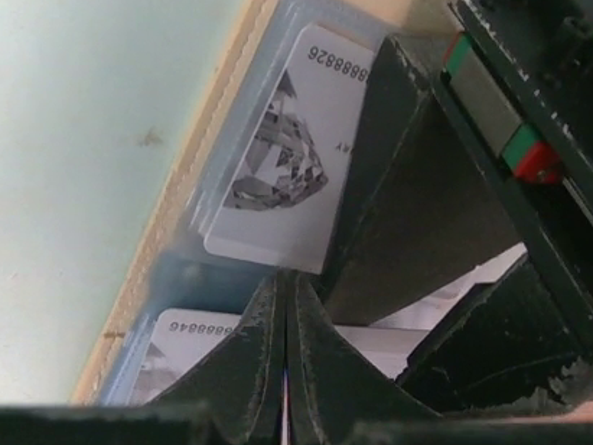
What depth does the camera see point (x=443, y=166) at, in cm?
Looks like 13 centimeters.

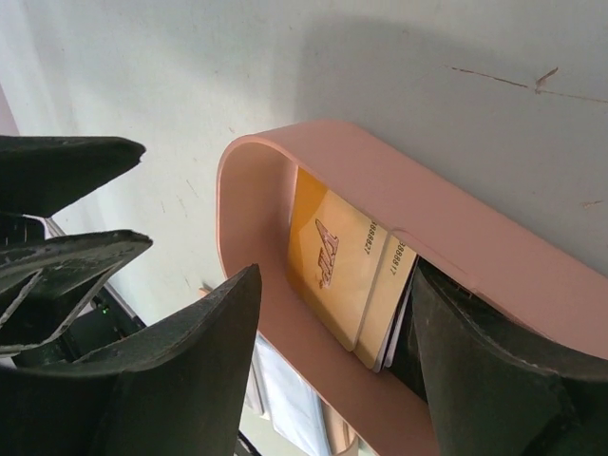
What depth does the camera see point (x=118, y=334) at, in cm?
Looks like 61 centimeters.

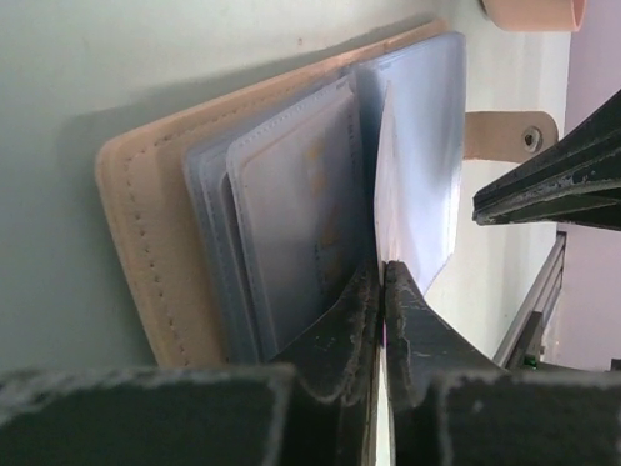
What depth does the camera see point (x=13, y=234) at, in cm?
Looks like 8 centimeters.

